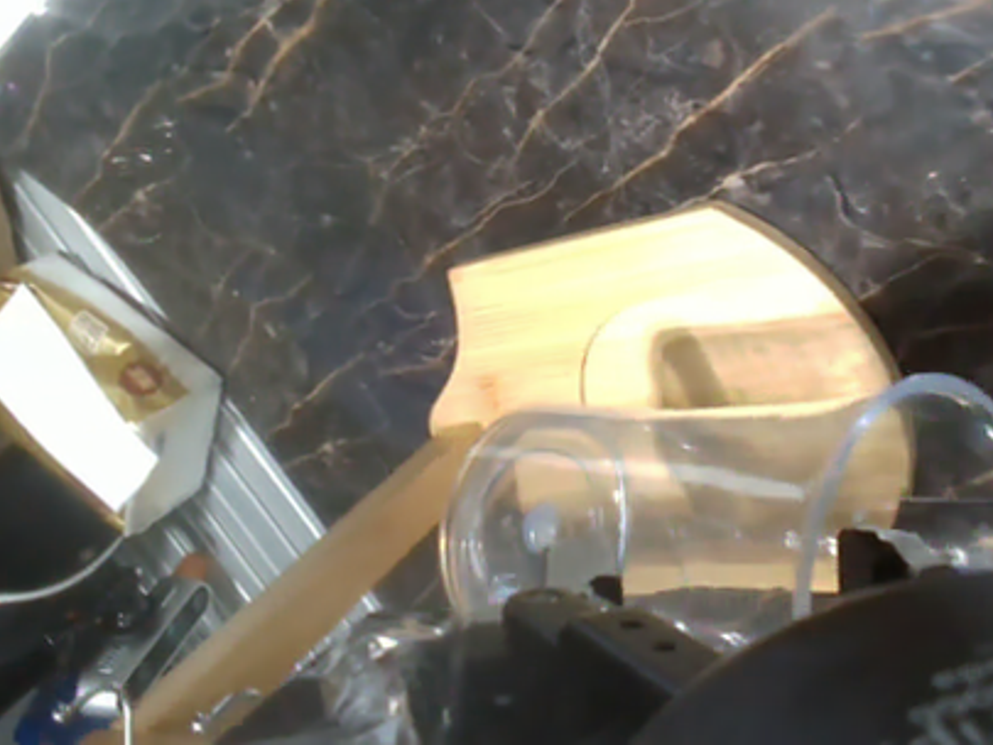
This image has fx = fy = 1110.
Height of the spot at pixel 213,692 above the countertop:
17.6 cm
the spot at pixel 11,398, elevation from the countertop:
6.4 cm
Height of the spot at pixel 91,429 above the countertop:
5.8 cm
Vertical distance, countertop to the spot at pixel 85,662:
9.3 cm
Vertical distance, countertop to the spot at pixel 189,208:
0.0 cm
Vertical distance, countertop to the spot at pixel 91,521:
5.5 cm
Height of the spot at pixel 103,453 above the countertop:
6.0 cm
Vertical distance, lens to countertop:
33.2 cm
